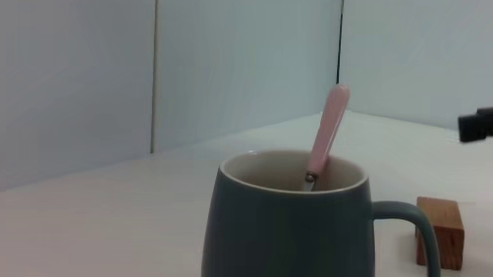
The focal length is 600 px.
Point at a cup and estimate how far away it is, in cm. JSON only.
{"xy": [275, 234], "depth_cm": 27.0}
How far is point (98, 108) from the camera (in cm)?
63.4
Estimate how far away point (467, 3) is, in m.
0.92
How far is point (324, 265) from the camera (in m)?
0.27
